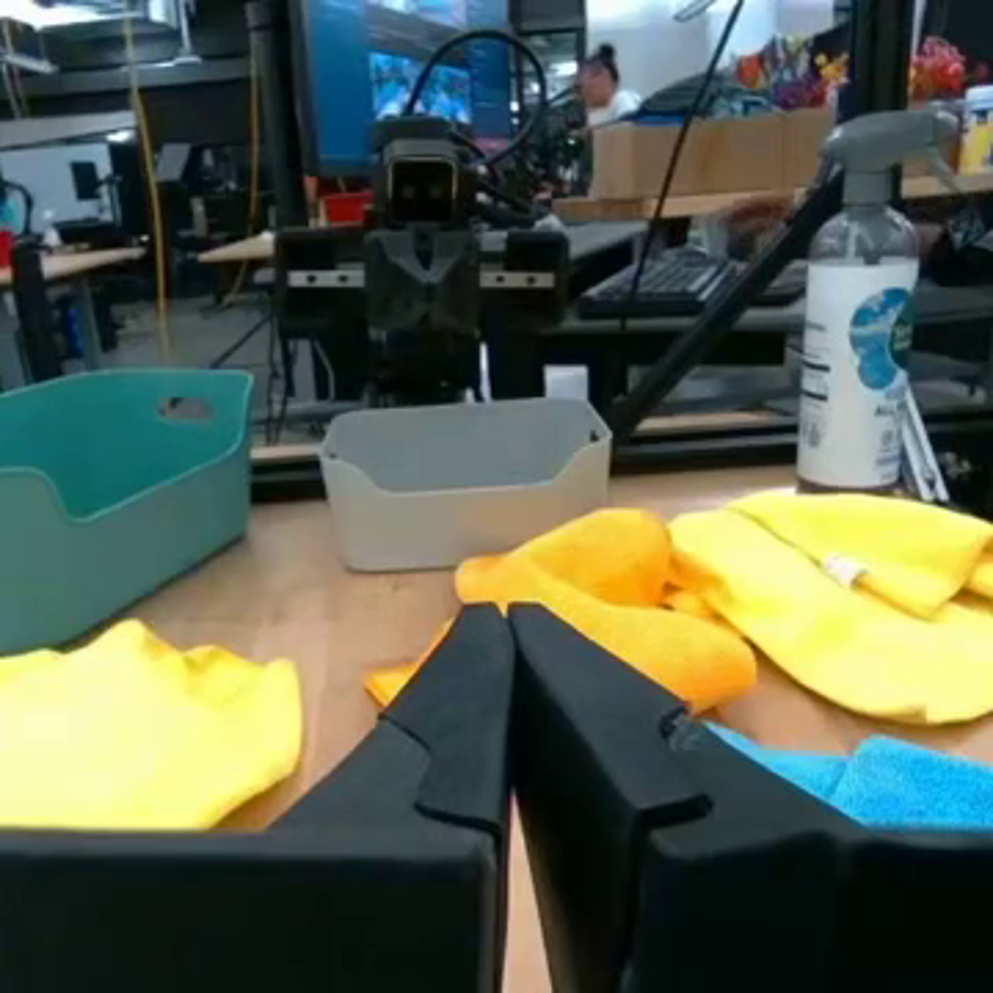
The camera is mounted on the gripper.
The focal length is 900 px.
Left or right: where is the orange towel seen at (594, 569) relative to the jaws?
right
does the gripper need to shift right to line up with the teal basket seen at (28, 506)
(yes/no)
no
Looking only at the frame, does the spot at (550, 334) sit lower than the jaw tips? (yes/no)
no
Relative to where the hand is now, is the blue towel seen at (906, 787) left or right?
right
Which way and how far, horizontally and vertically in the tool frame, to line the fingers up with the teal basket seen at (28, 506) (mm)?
230 mm to the left / 112 mm down
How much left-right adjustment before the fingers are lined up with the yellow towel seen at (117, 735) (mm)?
138 mm to the left
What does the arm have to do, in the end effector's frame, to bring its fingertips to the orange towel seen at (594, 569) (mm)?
76 mm to the right / 136 mm down / 333 mm forward
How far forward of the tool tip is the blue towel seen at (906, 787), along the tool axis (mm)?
178 mm
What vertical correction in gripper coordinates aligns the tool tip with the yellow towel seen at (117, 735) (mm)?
159 mm down
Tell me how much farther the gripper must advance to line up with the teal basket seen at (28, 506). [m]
0.362 m
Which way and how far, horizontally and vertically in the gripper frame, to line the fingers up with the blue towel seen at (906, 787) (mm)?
167 mm to the right / 156 mm down
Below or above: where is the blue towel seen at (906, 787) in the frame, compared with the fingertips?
below
